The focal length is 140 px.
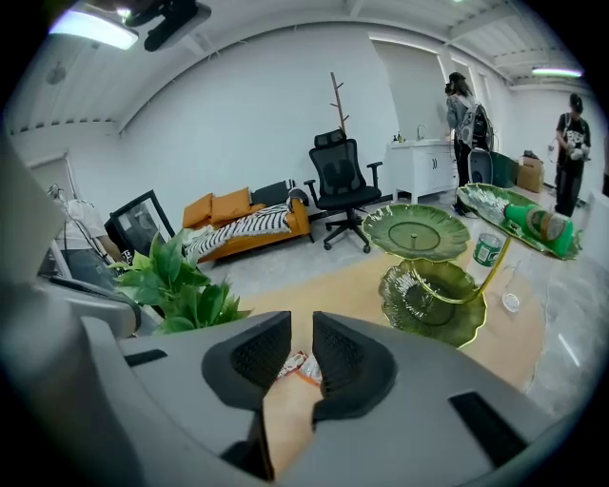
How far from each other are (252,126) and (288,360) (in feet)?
6.89

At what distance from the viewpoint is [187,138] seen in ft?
4.50

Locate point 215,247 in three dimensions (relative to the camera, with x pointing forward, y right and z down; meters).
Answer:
(1.437, -0.961, 0.065)

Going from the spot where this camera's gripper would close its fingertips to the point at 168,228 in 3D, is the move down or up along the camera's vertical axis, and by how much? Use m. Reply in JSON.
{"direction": "up", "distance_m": 0.155}

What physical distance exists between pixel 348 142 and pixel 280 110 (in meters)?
0.90

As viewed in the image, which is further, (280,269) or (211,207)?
(211,207)

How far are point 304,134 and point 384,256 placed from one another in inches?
68.52

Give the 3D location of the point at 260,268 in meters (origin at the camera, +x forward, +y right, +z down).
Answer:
(1.407, -0.433, 0.272)

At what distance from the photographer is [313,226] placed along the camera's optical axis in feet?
6.13

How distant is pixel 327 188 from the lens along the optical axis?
147.6 cm

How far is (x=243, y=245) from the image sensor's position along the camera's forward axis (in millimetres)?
1450

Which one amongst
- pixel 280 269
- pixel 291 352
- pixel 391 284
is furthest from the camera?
pixel 280 269

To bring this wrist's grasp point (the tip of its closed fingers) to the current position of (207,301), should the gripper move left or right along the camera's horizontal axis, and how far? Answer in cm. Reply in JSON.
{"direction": "left", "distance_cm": 14.4}

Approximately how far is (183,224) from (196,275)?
2134mm

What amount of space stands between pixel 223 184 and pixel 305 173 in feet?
3.69

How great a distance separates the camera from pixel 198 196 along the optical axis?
1.77 metres

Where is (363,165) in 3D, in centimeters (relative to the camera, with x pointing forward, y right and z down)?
(168.6, 80.4, -100.4)

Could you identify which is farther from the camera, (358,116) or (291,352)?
(358,116)

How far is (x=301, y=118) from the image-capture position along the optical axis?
4.610 ft

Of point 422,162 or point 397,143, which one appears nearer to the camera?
point 422,162

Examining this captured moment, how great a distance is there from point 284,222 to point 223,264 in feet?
3.46

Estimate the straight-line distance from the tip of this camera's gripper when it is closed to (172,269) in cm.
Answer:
20.0

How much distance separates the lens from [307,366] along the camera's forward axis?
0.716 ft

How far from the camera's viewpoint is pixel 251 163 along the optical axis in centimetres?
163.8

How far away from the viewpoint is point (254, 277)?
1315 mm

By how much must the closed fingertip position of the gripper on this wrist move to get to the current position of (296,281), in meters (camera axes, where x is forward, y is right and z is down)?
(1.022, -0.046, 0.262)

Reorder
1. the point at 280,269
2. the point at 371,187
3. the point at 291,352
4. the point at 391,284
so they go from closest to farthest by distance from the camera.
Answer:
the point at 291,352, the point at 391,284, the point at 371,187, the point at 280,269
